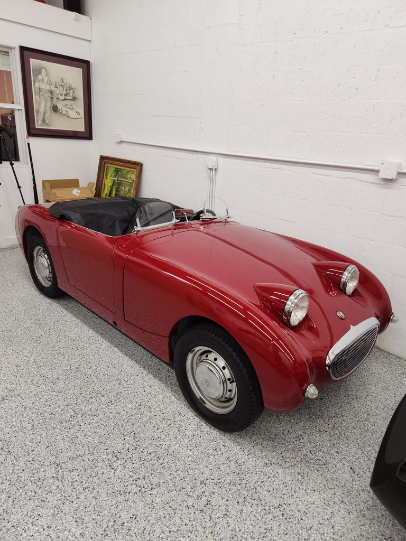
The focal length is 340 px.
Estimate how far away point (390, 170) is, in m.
2.266
